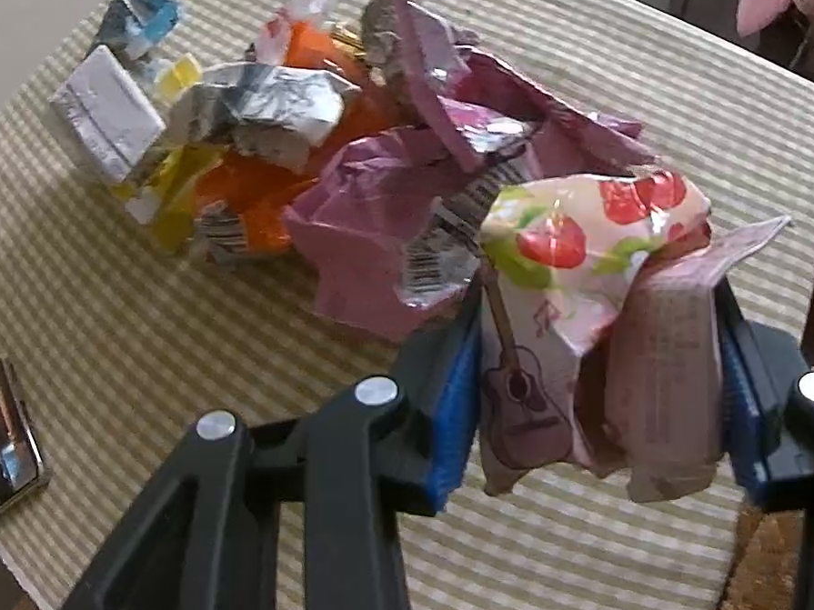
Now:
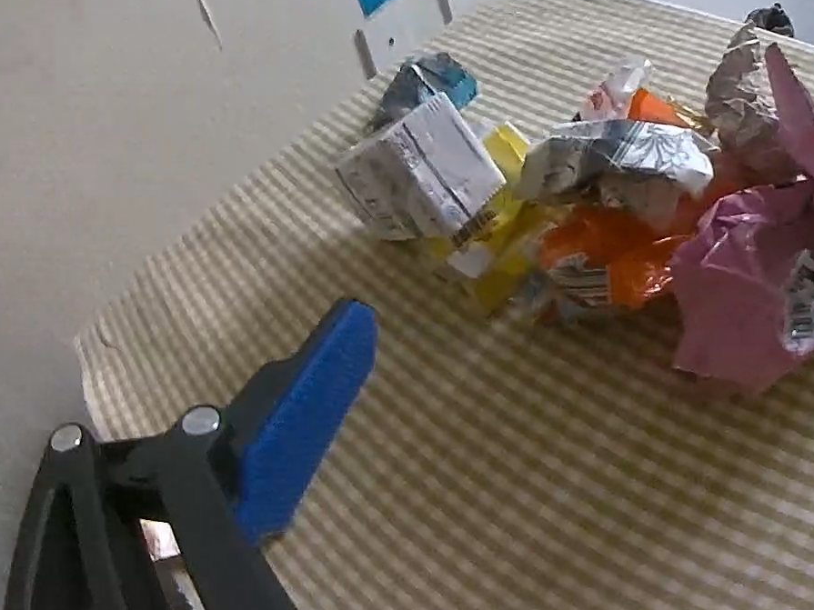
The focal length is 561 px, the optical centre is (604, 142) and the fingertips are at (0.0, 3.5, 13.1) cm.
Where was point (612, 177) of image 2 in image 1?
[239, 127]
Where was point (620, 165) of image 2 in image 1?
[241, 117]
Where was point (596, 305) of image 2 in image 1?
[240, 251]
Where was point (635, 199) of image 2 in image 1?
[264, 147]
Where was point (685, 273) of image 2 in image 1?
[296, 228]
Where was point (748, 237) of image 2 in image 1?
[373, 185]
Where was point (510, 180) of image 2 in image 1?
[167, 126]
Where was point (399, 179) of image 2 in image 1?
[73, 135]
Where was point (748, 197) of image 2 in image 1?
[384, 140]
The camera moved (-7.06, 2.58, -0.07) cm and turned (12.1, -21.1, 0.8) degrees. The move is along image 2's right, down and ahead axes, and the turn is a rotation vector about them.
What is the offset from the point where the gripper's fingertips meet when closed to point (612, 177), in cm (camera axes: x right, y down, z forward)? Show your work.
In image 1: (239, 127)
Lens distortion: too large to triangulate
Estimated depth ≈ 22.7 cm
Right of the camera = (x - centre x) × depth / focal length = (612 - 604) × 22.7 / 561 = 0.3 cm
Down from the camera = (y - centre y) × depth / focal length = (177 - 142) × 22.7 / 561 = 1.4 cm
Offset = (right, down, depth) - fingertips = (0.3, 1.4, 22.7) - (0.0, 3.5, 13.1) = (0.3, -2.1, 9.6) cm
Between the fingers? no
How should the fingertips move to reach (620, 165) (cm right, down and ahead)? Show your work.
In image 1: (241, 117)
Lens distortion: too large to triangulate
Estimated depth ≈ 21.8 cm
Right of the camera = (x - centre x) × depth / focal length = (620 - 604) × 21.8 / 561 = 0.6 cm
Down from the camera = (y - centre y) × depth / focal length = (165 - 142) × 21.8 / 561 = 0.9 cm
Offset = (right, down, depth) - fingertips = (0.6, 0.9, 21.8) - (0.0, 3.5, 13.1) = (0.6, -2.6, 8.7) cm
Between the fingers? no
